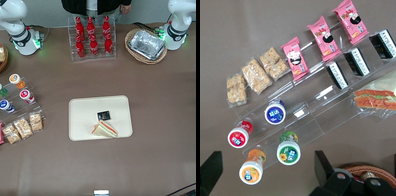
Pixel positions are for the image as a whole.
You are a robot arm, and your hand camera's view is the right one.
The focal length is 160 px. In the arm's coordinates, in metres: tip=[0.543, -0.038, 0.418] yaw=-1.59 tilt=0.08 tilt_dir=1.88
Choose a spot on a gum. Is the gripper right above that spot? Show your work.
Gum: pixel (289, 149)
Where the gripper would land: (287, 94)
Offset right in the image ≈ 0.013 m
Offset up in the image ≈ -0.096 m
Image right, in the arm's axes = (cos(yaw), sin(yaw)) = (cos(-1.59), sin(-1.59)) = (-0.019, -1.000)
Image up, in the arm's axes = (-sin(yaw), cos(yaw)) = (1.000, -0.019)
Move = offset right × image right + offset up × image up = 0.013 × (-0.019, -1.000) + (-0.096) × (1.000, -0.019) = (-0.096, -0.011) m
Goal = tip + move = (0.543, -0.038) + (-0.096, -0.011) = (0.447, -0.049) m
Length of the move = √((-0.096)² + (-0.011)²) = 0.097 m
Lined up (within 0.02 m)? 0.097 ≥ 0.02, so no
